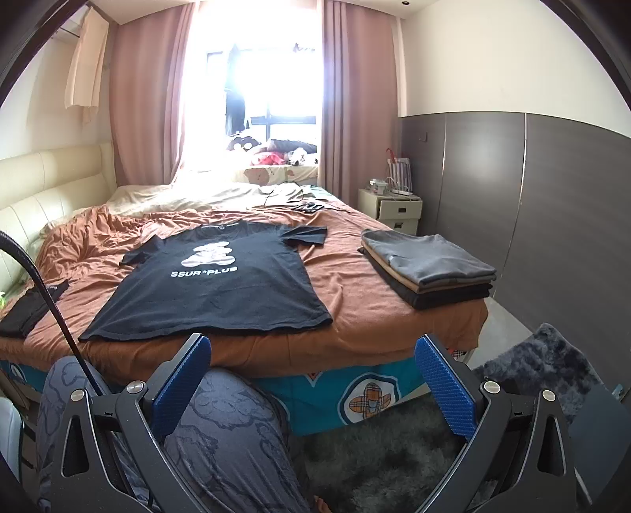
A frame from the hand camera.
Operator: Could you figure out which of the surface at (435, 120) and the surface at (148, 316) is farther away?
Robot: The farther one is the surface at (435, 120).
Operator: Tell me how far into the scene the black T-shirt at (221, 288) sits, measured from the camera. Answer in inches.
Robot: Approximately 23.9 inches.
Operator: Give me the range from the camera to the nightstand at (398, 209). Answer in inches.
Robot: About 72.9 inches from the camera.
Operator: Depth of the grey rug at (375, 454) from the viewer? Answer in inches.
Robot: The depth is 21.2 inches.
Operator: Please compare the surface at (278, 96) and the surface at (475, 111) and say which is nearer to the camera.
Robot: Should be the surface at (475, 111).
Operator: camera distance: the surface at (469, 382) less than the surface at (230, 313)?
Robot: Yes.
